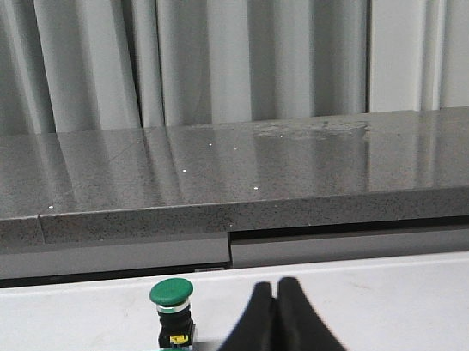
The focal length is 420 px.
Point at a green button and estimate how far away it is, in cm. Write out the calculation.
Pixel: (170, 292)
Edge pixels: (150, 292), (191, 292)
Apparent span = 191 - 150 = 41 px
Physical span ~ 3.7 cm
Distance from the camera = focal length * physical span / apparent span = 420 * 3.7 / 41 = 37.9 cm
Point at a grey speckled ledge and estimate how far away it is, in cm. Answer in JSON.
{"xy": [118, 184], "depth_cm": 62.8}
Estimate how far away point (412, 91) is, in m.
1.11
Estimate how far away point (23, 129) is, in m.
1.12
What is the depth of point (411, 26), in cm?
106.2
